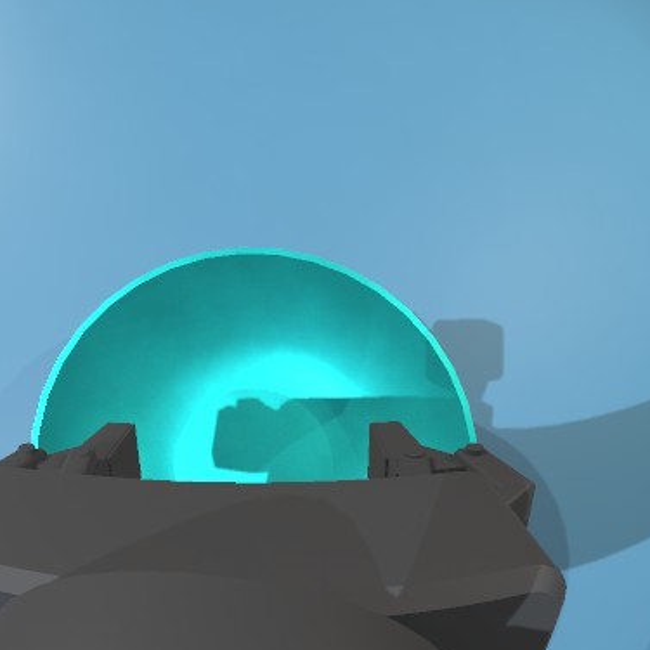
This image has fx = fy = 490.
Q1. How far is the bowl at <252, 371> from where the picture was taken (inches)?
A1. About 9.1 in from the camera.

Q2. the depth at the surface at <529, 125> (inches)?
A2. Looks like 12.5 in.

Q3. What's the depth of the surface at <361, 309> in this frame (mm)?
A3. Somewhere near 218 mm.

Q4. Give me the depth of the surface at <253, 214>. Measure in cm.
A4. Estimated at 26.1 cm.

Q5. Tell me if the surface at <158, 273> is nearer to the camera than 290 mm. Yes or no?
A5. yes

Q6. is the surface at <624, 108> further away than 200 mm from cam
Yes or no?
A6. yes

